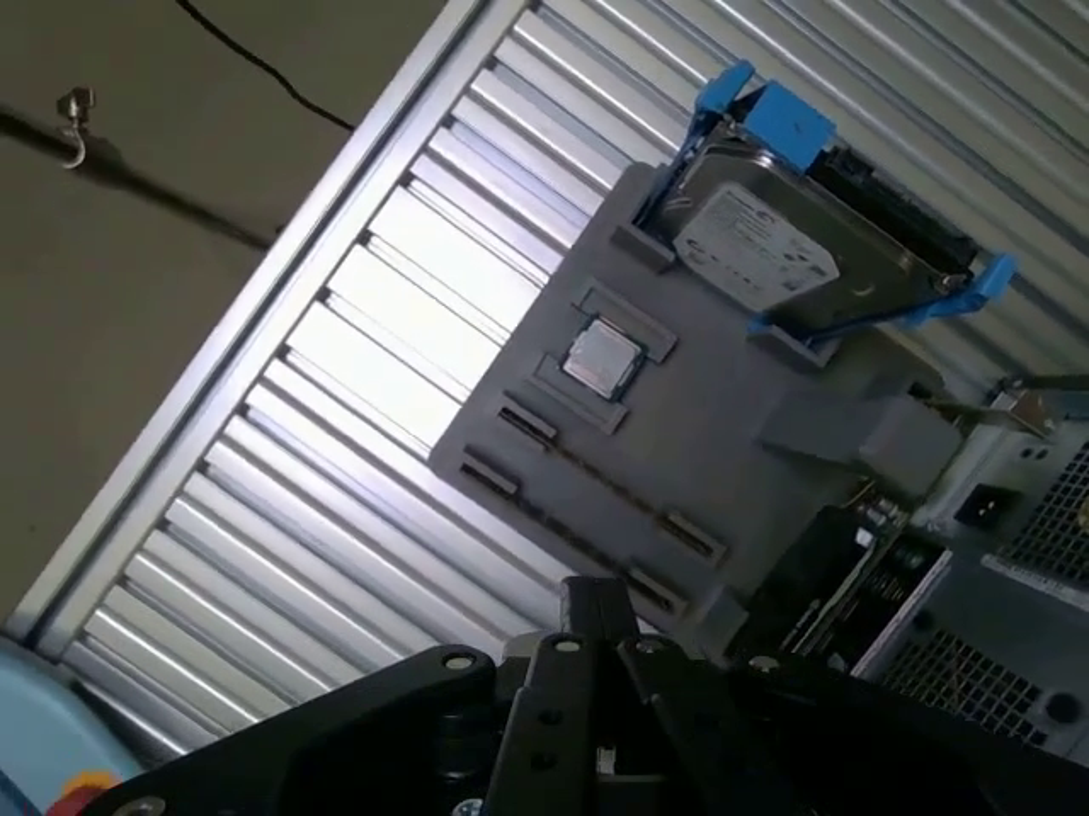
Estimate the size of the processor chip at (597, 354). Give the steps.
Real size ≈ 3.4 cm
Opposite edges: (576, 341), (630, 376)
Size in the image = √((630 - 576)² + (376 - 341)²) = 64 px
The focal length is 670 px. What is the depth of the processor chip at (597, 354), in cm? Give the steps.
Depth = focal length × real size / size in the image = 670 × 3.4 / 64 = 35.6 cm
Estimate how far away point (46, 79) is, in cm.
110.9
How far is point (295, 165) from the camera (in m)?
1.126
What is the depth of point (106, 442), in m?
1.147
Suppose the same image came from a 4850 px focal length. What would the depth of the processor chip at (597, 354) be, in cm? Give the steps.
Depth = focal length × real size / size in the image = 4850 × 3.4 / 64 = 257.7 cm
